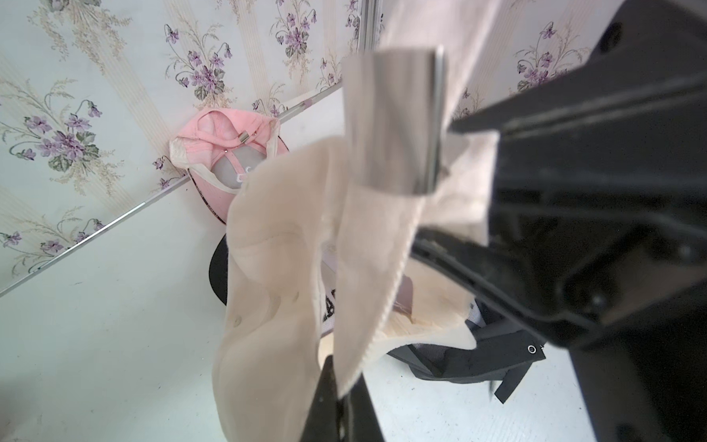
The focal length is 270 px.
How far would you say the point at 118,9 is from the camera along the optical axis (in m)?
0.348

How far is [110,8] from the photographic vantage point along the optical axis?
1.122 ft

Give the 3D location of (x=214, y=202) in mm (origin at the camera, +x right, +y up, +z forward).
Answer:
(-222, 27, 415)

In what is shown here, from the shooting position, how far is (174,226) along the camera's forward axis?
0.445 m

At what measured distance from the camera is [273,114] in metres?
0.644

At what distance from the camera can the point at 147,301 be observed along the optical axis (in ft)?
1.229

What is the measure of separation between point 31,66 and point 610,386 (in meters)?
0.570

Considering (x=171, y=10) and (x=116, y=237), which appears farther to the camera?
(x=116, y=237)

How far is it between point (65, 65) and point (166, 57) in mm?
128

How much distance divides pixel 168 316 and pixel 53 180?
26.3cm

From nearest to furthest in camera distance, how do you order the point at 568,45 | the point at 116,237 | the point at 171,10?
the point at 171,10, the point at 116,237, the point at 568,45

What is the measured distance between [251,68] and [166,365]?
0.514 meters

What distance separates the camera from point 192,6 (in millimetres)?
412

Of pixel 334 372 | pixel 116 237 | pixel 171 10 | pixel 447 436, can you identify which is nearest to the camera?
pixel 334 372

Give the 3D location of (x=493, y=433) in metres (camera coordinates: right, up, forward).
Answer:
(0.160, -0.228, 0.315)

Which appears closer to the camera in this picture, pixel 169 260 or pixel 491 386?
pixel 491 386

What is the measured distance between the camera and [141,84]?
410 mm

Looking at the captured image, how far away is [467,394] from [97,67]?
644 millimetres

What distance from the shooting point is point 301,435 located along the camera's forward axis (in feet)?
0.205

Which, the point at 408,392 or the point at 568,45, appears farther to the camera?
the point at 568,45

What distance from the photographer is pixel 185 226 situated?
0.446 meters

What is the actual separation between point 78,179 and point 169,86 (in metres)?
0.199

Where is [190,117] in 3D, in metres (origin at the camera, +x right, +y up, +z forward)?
(-0.312, 0.185, 0.496)
